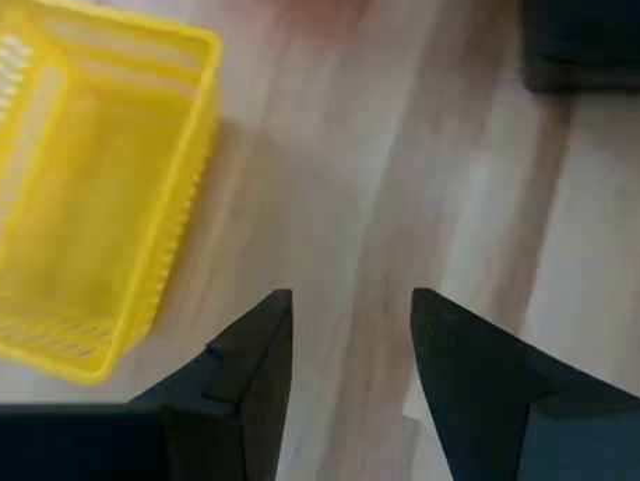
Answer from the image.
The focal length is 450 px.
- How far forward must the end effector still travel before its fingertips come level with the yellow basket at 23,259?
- 0.127 metres from the fingertips.
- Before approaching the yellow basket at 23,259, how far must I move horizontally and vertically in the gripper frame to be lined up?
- The gripper should go 0.170 metres to the left and 0.041 metres down.
